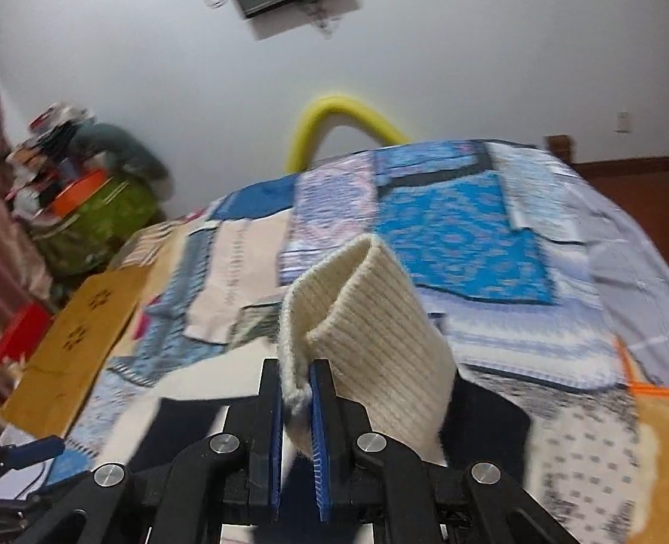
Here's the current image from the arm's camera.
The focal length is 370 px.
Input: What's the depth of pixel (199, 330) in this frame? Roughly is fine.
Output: Approx. 0.60 m.
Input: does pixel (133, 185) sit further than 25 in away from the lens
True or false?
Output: True.
